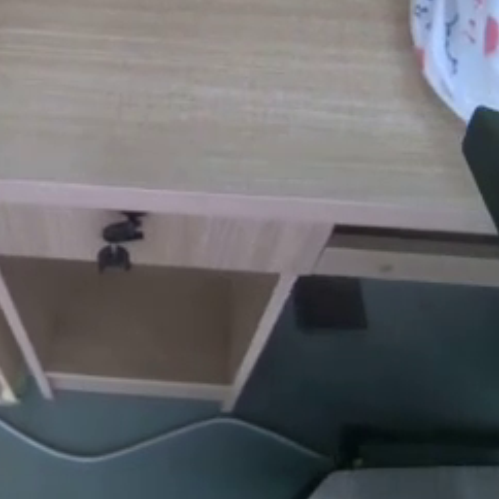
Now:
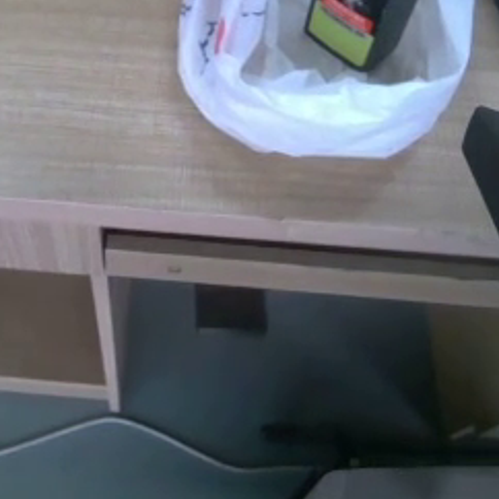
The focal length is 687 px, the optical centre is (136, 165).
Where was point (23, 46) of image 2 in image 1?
[250, 48]
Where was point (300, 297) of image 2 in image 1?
[398, 296]
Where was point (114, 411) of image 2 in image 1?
[226, 411]
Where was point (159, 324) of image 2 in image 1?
hidden
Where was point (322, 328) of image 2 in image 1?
[424, 326]
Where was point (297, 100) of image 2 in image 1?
out of view
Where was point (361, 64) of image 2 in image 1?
out of view
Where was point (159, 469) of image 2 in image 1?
[275, 468]
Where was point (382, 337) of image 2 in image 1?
[484, 334]
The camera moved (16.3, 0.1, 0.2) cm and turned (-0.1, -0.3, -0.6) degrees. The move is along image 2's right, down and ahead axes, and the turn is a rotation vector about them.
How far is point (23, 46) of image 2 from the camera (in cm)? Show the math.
Same point in image 1: (250, 48)
Lens distortion: small
With the camera's turn undone = (250, 48) rotated by (0.1, 0.3, 0.6) degrees = (255, 48)
Disparity in x = 255 − 23 = 232 px
Pixels from centre = 255 − 136 = 119 px
Depth = (focal length × move right − pixels from centre × move ahead) / disparity = (687 × 16.3 − 119 × 0.2) / 232 = (11198.1 − 23.8) / 232 = 11174.3 / 232 = 48.2 cm
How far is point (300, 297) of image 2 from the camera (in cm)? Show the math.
Same point in image 1: (398, 296)
Lens distortion: small
With the camera's turn undone = (398, 296) rotated by (0.1, 0.3, 0.6) degrees = (401, 298)
Disparity in x = 401 − 300 = 101 px
Pixels from centre = 401 − 136 = 265 px
Depth = (focal length × move right − pixels from centre × move ahead) / disparity = (687 × 16.3 − 265 × 0.2) / 101 = (11198.1 − 53) / 101 = 11145.1 / 101 = 110.3 cm
